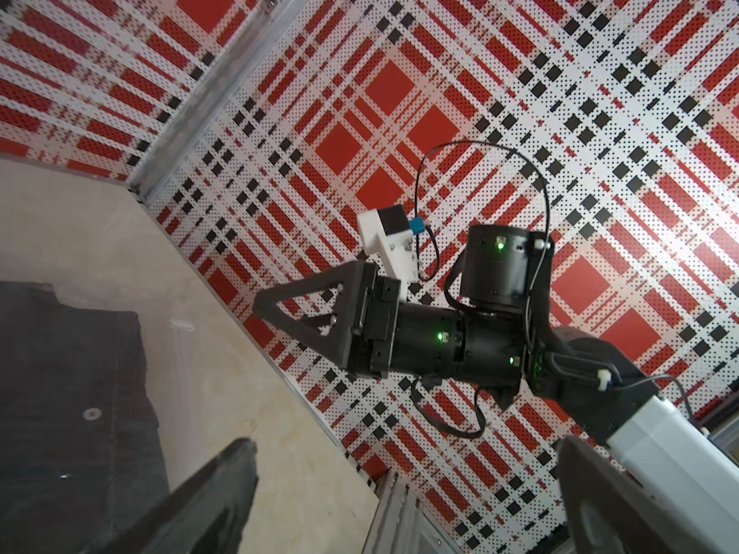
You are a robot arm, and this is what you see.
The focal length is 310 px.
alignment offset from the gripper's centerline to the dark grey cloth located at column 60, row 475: 10.4 in left, 5.9 in down
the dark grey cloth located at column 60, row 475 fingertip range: 12.4 in
